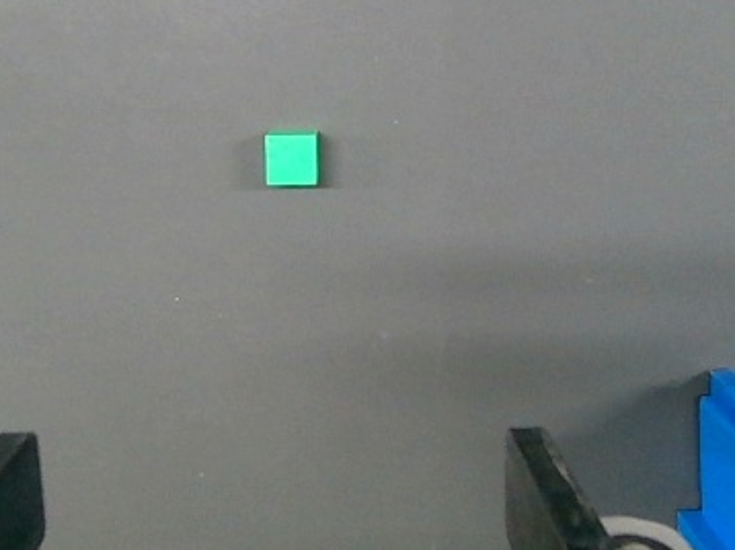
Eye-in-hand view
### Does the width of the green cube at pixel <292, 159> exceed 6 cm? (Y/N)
N

